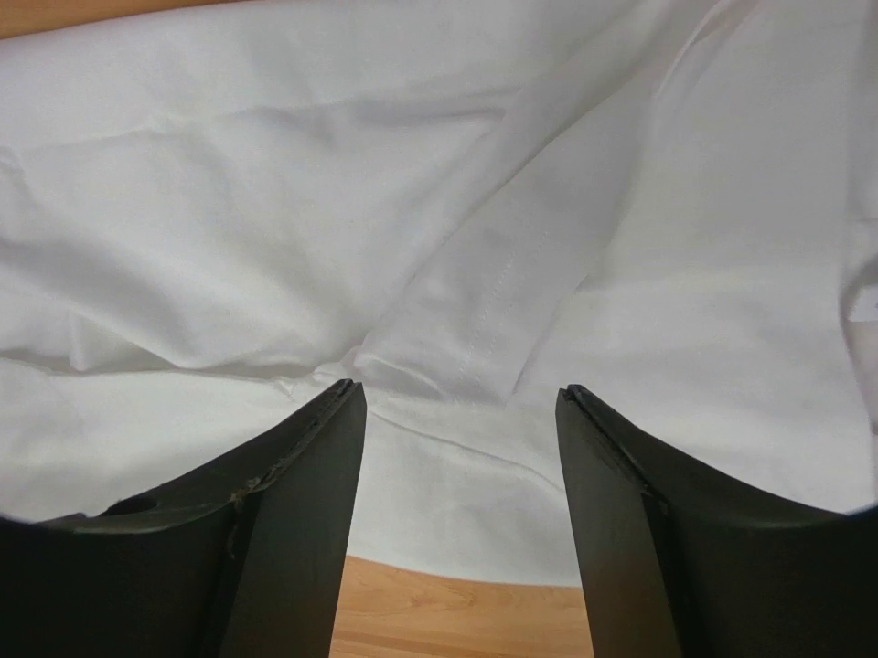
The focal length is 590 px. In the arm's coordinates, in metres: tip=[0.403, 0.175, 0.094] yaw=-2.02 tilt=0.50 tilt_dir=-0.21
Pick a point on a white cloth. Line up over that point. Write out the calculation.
White cloth: pixel (472, 204)
Where the gripper would land: (485, 296)
Gap right in the picture ≈ -0.004 m
Gap up in the picture ≈ 0.035 m
Picture right, in the arm's axes = (cos(yaw), sin(yaw)) = (cos(-2.02), sin(-2.02)) = (-0.434, -0.901)
Picture up, in the arm's axes = (-sin(yaw), cos(yaw)) = (0.901, -0.434)
Move = gap right × picture right + gap up × picture up = -0.004 × (-0.434, -0.901) + 0.035 × (0.901, -0.434) = (0.033, -0.012) m
Goal = tip + move = (0.403, 0.175) + (0.033, -0.012) = (0.436, 0.163) m
Distance to move = √(0.033² + (-0.012)²) = 0.035 m
Lined up to begin with (within 0.02 m)? 0.035 ≥ 0.02, so no
